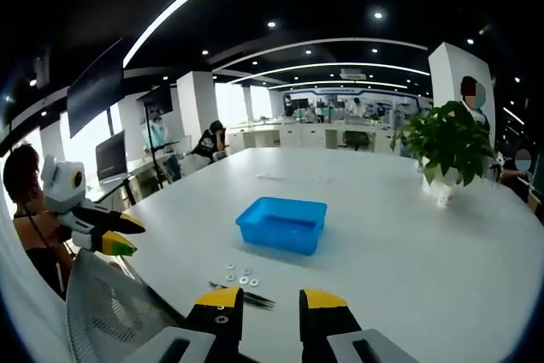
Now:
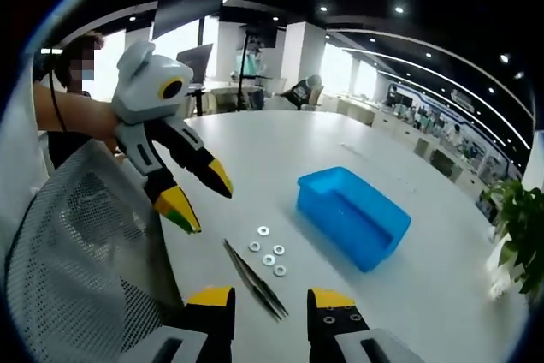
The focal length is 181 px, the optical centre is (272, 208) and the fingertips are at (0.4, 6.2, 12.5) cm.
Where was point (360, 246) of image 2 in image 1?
[297, 241]
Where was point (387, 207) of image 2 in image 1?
[306, 206]
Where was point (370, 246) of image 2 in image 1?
[304, 237]
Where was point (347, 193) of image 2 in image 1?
[274, 213]
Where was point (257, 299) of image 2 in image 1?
[247, 303]
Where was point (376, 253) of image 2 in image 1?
[311, 239]
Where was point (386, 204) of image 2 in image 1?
[304, 205]
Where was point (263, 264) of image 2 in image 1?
[241, 284]
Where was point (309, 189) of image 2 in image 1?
[246, 224]
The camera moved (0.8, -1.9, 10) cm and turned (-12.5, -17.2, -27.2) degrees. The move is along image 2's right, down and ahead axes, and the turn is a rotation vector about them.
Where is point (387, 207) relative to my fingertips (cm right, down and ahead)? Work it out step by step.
In image 1: (306, 206)
Lens distortion: too large to triangulate
Depth ≈ 26.1 cm
Right of the camera ≈ 19.5 cm
Down from the camera ≈ -0.1 cm
From the fingertips = (right, down, depth) − fingertips = (19.5, -0.1, 26.1) − (0.4, 6.2, 12.5) = (19.1, -6.3, 13.6) cm
Between the fingers? no
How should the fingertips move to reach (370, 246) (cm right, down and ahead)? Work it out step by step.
In image 1: (304, 237)
Lens distortion: too large to triangulate
Depth ≈ 19.2 cm
Right of the camera ≈ 11.9 cm
Down from the camera ≈ 4.6 cm
From the fingertips = (right, down, depth) − fingertips = (11.9, 4.6, 19.2) − (0.4, 6.2, 12.5) = (11.5, -1.6, 6.7) cm
Between the fingers? no
